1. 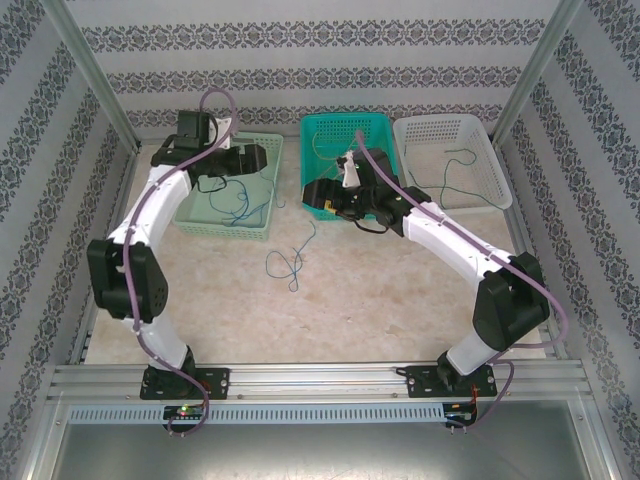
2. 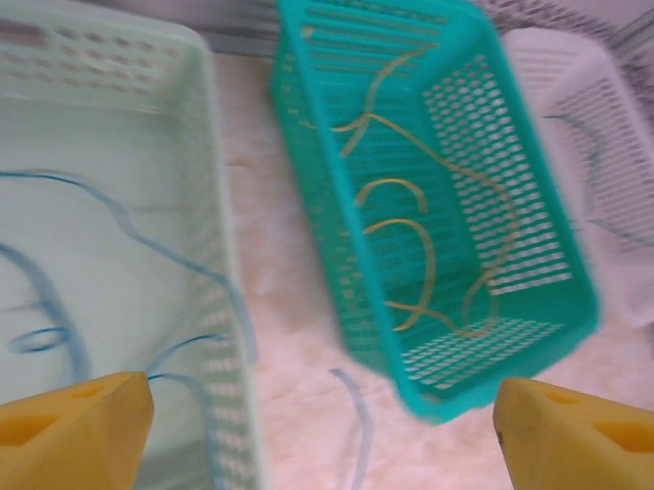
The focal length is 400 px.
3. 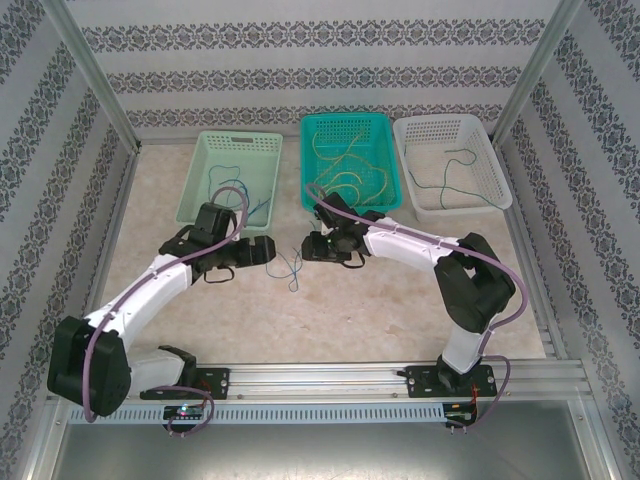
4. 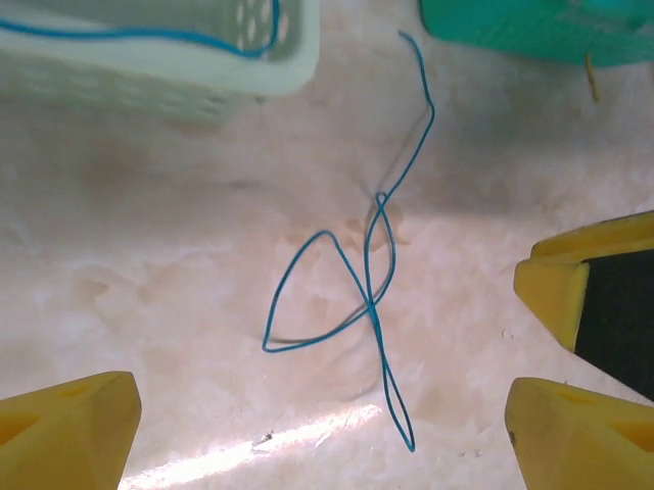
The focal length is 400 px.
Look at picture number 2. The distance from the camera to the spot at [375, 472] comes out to 13.2 inches.
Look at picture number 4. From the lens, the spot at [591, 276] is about 5.5 inches away.
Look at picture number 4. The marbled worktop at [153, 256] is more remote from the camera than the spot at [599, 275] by 1.7 inches.
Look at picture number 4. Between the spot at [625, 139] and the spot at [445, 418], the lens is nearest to the spot at [445, 418].
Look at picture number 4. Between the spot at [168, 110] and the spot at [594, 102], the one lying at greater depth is the spot at [594, 102].
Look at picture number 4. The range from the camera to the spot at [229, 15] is 7.4 inches.
